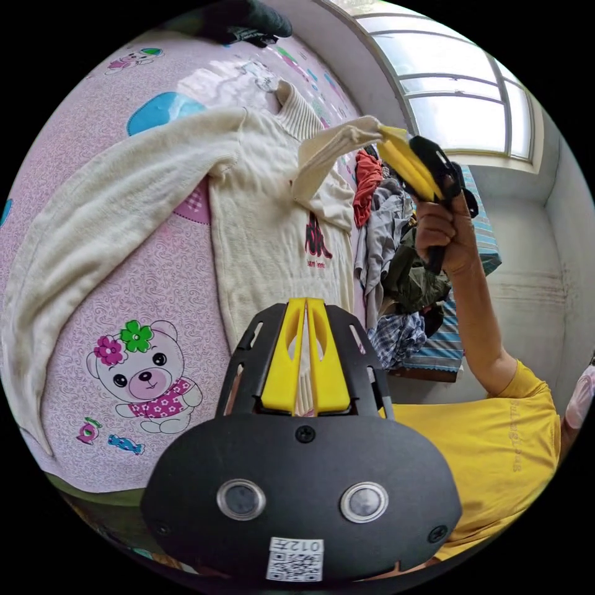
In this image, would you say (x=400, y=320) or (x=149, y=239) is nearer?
(x=149, y=239)

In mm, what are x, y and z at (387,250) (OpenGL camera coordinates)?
(442, 265, -801)

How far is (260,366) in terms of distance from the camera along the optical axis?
0.075 metres

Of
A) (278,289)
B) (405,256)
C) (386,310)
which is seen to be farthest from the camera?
(386,310)

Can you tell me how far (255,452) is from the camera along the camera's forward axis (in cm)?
4.1

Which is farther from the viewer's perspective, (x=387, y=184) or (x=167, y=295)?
(x=387, y=184)

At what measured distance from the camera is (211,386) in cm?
22.5

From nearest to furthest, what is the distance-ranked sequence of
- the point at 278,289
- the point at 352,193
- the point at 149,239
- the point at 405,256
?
the point at 149,239
the point at 278,289
the point at 352,193
the point at 405,256

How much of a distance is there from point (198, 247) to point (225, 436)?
235mm

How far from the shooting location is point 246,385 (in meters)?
0.067

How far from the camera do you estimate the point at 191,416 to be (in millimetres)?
194

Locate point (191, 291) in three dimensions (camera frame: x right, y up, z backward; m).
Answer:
(-0.145, 0.015, -0.206)

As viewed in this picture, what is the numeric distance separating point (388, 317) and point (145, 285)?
1076 mm

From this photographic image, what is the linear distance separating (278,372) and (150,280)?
0.654 feet

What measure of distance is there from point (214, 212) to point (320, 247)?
11.36 inches

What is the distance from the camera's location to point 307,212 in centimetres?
37.4

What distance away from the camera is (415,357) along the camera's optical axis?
58.86 inches

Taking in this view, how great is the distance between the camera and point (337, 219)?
0.485 metres

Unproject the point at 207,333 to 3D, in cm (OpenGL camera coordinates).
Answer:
(-13.2, -4.3, -22.5)

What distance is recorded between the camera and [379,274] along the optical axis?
0.753 m

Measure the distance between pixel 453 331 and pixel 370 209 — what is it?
152.9 cm

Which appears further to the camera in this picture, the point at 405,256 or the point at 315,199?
the point at 405,256

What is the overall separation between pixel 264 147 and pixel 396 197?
83.5cm
